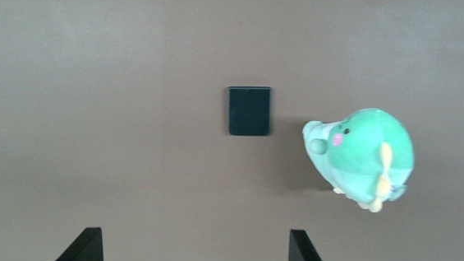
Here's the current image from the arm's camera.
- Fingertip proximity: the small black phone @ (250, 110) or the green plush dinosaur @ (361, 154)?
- the green plush dinosaur
